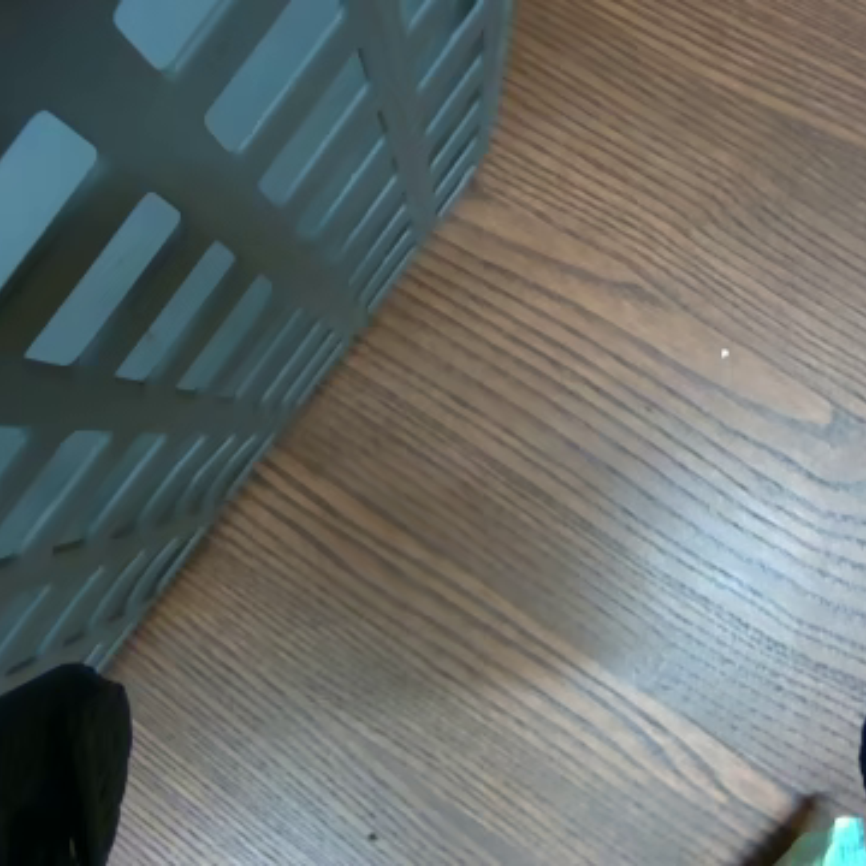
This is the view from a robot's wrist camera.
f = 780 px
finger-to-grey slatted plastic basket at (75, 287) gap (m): 0.08
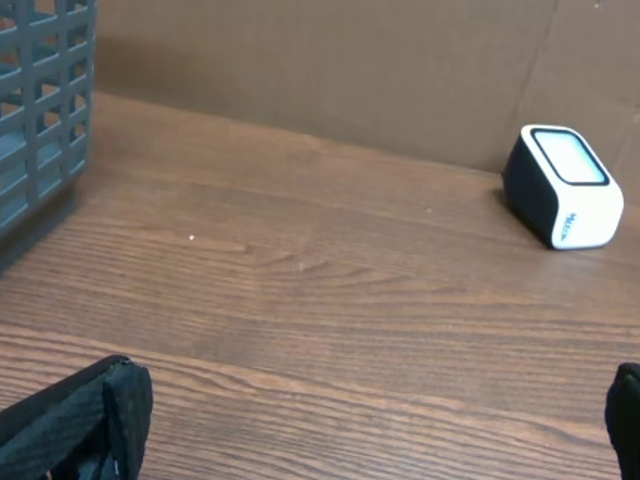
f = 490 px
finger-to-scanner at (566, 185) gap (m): 0.43
